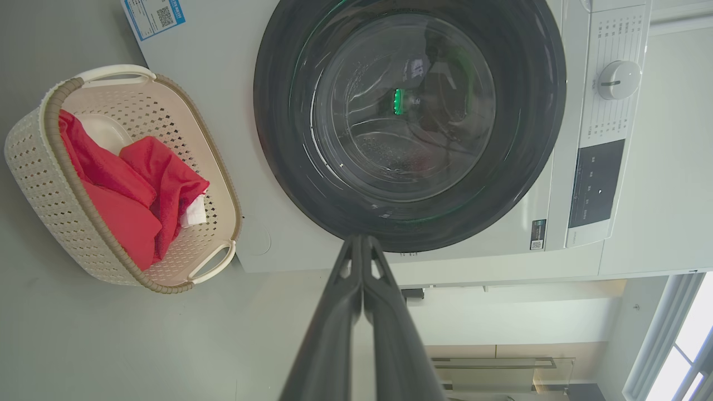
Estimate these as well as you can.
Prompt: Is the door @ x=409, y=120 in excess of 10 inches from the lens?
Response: yes

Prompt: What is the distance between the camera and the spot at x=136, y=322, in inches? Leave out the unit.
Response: 17.6

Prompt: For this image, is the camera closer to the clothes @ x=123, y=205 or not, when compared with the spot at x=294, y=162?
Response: yes

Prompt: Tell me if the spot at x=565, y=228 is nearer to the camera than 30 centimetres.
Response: no

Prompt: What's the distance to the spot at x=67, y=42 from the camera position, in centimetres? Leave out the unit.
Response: 35.2

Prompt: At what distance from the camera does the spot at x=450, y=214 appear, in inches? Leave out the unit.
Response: 19.8

